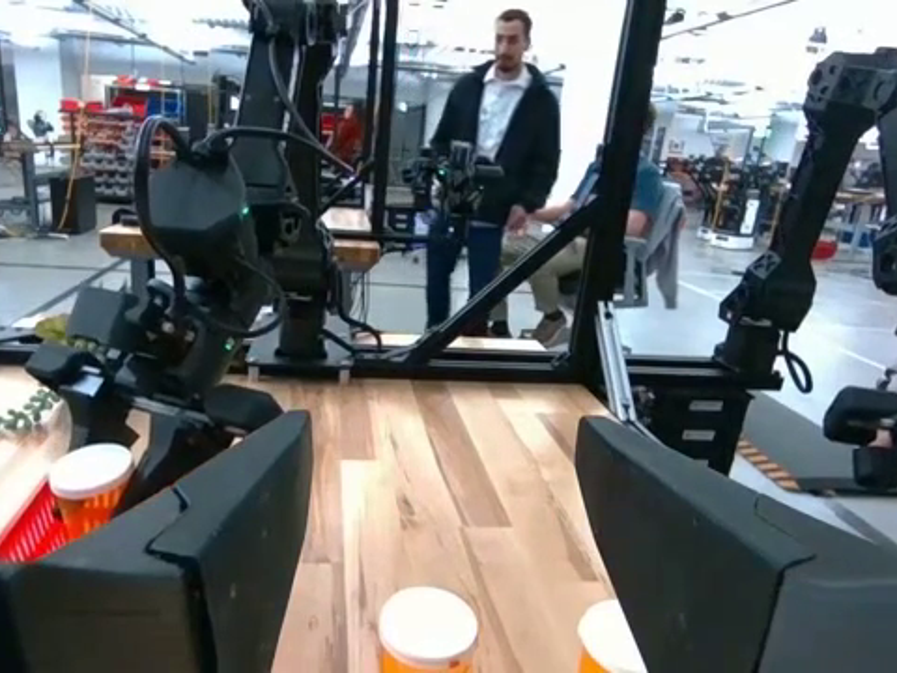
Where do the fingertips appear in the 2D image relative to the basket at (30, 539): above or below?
above
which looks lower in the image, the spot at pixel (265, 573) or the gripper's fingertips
the spot at pixel (265, 573)
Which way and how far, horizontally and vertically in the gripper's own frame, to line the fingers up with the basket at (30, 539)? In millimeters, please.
218 to the left, 165 down
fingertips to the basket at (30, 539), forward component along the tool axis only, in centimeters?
18
